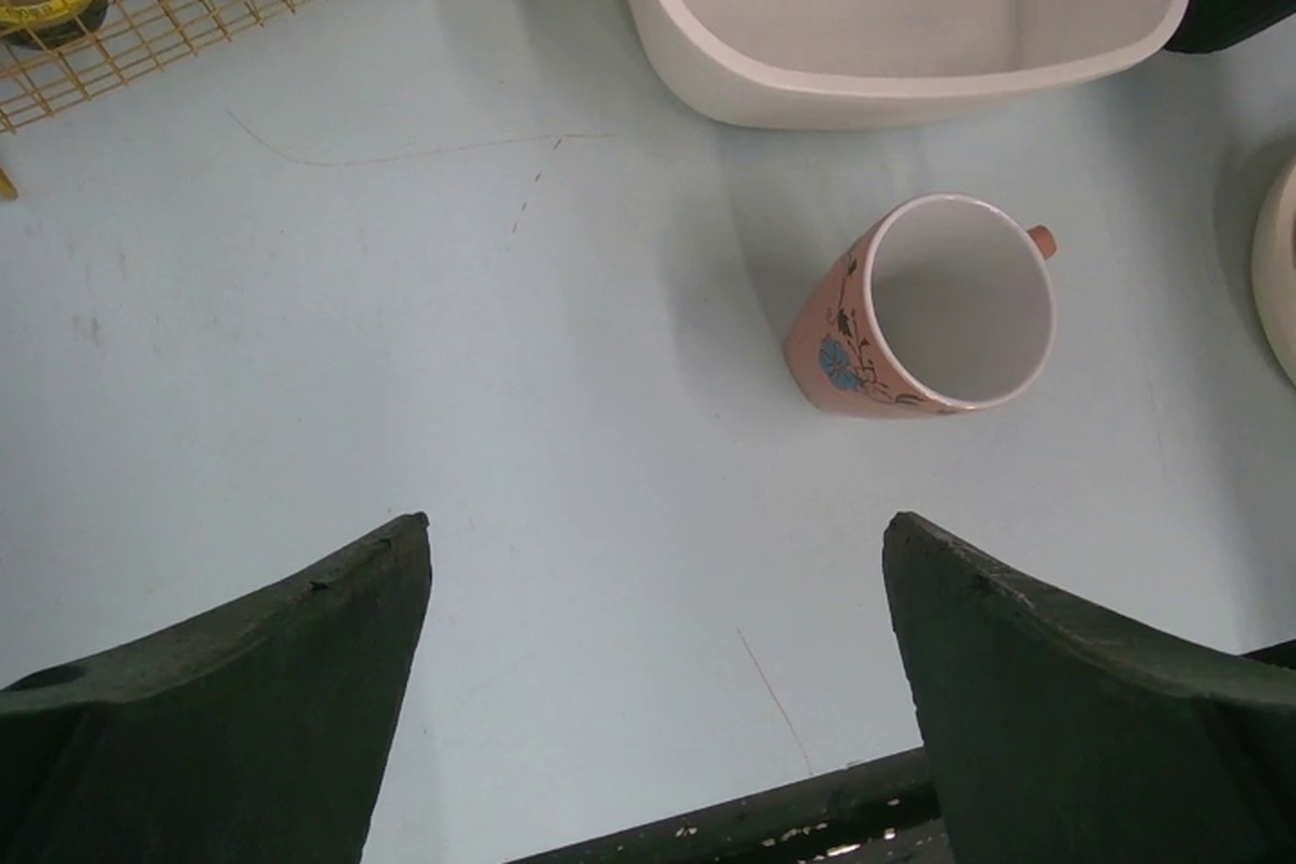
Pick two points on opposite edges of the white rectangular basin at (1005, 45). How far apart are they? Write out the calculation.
Actual size ≈ 21.5 cm
Opposite edges: (654, 64), (1131, 64)
Apparent size = 1131 - 654 = 477 px
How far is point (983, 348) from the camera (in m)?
0.316
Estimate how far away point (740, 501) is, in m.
0.360
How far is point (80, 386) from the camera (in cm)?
29.8
